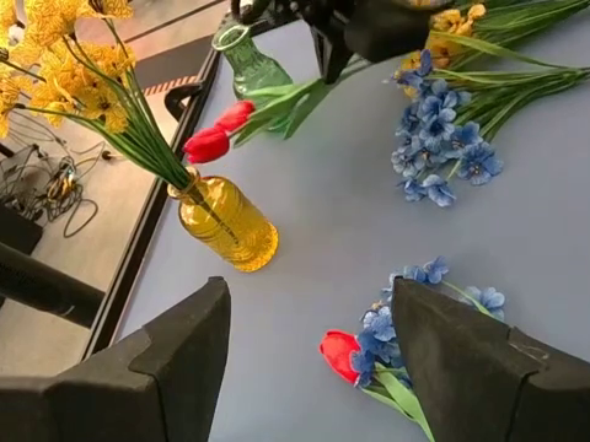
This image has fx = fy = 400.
If this photo is mirrored horizontally, which side of the red tulip at (x=339, y=344) will the yellow vase at (x=221, y=220) be on, left or right?
[A] left
[B] right
Answer:
B
If the yellow vase at (x=221, y=220) drifted to the left in the image, would it gain clearance from the red tulip at (x=339, y=344)?
[A] no
[B] yes
Answer:
B
If each object's y is its pixel distance from the top edge of the image, which is nearer zero, the yellow vase at (x=221, y=220) or the red tulip at (x=339, y=344)?
[A] the yellow vase
[B] the red tulip
Answer:
A
